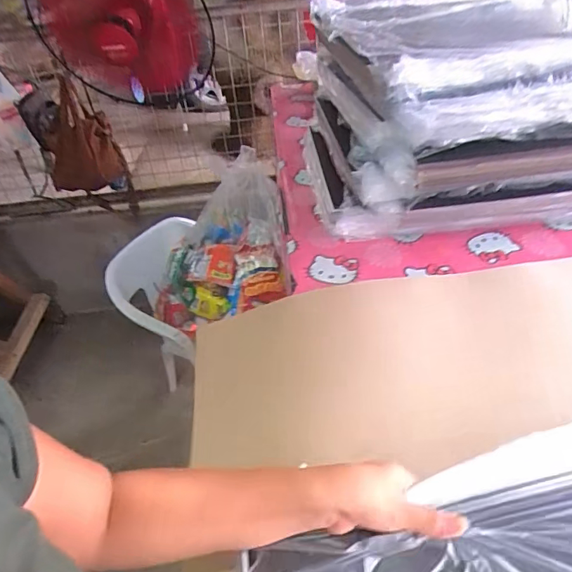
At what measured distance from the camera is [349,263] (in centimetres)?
77.8

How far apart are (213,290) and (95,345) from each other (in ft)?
2.997

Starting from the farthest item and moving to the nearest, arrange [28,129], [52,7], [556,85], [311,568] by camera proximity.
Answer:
[28,129] → [52,7] → [556,85] → [311,568]

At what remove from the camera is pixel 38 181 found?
1.685m

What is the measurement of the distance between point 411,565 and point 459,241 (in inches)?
22.08

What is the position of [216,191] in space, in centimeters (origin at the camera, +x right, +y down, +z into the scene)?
(-25.1, -34.3, 168.2)

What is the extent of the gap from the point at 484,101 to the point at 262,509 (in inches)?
23.35

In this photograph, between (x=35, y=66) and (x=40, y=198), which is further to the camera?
(x=40, y=198)

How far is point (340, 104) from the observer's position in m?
0.839

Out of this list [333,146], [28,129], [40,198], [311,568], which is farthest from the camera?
[40,198]

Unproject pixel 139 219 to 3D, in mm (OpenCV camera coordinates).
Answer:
(-574, -259, 1816)

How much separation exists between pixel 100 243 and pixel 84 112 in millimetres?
536

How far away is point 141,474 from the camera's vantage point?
15.20 inches

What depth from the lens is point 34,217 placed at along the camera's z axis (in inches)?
71.24

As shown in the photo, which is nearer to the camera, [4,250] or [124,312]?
[124,312]

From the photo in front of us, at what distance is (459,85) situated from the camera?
66.7 centimetres

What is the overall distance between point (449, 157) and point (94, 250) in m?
1.571

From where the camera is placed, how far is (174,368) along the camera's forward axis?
1.635 meters

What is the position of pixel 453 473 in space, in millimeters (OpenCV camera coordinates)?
(154, 172, 427)

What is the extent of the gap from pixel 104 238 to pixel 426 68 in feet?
4.993

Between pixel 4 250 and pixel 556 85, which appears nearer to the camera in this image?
pixel 556 85

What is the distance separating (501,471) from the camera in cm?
42.4

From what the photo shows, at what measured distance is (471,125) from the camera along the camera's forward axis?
2.173 ft
